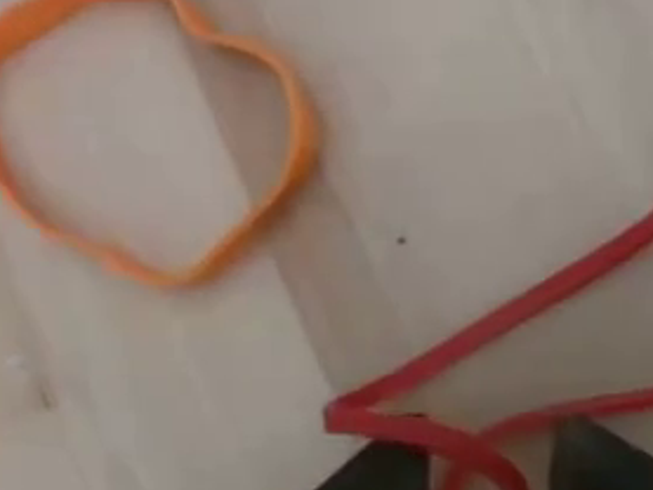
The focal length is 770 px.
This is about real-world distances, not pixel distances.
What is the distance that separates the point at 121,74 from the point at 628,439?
0.095m

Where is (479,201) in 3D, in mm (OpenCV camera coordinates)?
(22, -6, 105)

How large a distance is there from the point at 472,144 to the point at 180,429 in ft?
0.203

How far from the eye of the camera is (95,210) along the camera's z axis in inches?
5.05

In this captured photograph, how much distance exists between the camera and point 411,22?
0.111 metres

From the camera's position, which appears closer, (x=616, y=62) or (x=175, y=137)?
(x=616, y=62)

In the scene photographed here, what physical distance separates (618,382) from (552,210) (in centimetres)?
2.5

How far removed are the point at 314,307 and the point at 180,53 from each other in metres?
0.045

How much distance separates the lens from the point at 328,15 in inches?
4.56

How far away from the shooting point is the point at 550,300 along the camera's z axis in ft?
0.327

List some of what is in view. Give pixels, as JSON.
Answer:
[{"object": "orange rubber band", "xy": [135, 121]}]

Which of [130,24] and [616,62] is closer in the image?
[616,62]

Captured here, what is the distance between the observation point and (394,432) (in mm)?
96

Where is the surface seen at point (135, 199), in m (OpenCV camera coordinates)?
(-0.029, -0.007, 0.126)

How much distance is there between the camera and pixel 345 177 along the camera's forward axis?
11.3 cm

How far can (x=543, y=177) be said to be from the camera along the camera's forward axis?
0.335 ft

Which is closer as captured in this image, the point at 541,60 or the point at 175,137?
the point at 541,60

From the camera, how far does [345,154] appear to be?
11.3cm
